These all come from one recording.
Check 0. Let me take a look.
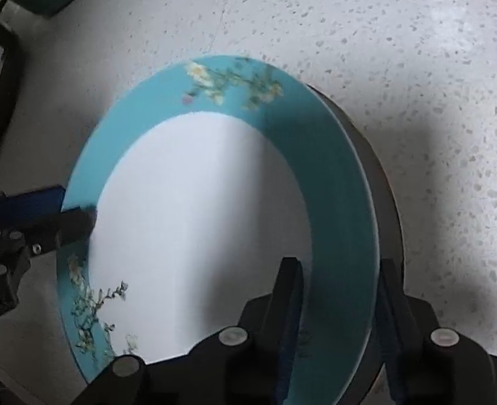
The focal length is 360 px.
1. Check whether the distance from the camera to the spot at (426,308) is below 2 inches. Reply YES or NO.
NO
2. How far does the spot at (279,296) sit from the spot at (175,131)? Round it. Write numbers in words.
Four inches
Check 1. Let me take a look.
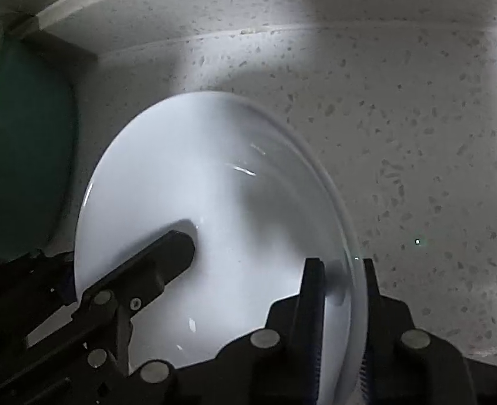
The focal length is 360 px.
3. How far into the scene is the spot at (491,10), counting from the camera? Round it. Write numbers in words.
Four inches
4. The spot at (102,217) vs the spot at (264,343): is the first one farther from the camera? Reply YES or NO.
YES
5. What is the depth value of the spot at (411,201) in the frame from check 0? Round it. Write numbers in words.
Five inches
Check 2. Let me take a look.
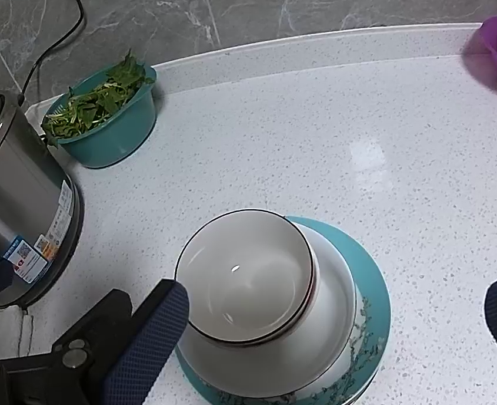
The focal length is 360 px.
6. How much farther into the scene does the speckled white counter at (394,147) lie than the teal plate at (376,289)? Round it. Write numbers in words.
Six inches
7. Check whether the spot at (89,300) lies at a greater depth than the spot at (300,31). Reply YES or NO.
NO
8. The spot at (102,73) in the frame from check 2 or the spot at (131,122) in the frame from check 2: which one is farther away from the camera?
The spot at (102,73) in the frame from check 2
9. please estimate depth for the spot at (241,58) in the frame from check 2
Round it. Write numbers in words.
Twenty-four inches
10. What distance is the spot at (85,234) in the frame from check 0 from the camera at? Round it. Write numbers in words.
Seven inches
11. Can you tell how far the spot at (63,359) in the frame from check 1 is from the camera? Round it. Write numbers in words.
Four inches
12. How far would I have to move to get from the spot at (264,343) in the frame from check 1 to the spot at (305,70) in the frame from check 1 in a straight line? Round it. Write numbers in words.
Five inches
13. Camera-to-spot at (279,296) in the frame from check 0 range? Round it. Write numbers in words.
Four inches
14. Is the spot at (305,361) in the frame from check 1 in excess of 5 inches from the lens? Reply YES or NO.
NO
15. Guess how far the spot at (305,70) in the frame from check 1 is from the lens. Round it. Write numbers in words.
Seven inches
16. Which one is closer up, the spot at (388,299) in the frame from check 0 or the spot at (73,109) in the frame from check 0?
The spot at (388,299) in the frame from check 0
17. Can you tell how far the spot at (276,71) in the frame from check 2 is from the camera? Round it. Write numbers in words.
Twenty-four inches
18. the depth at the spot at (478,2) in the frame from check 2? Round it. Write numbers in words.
Nineteen inches
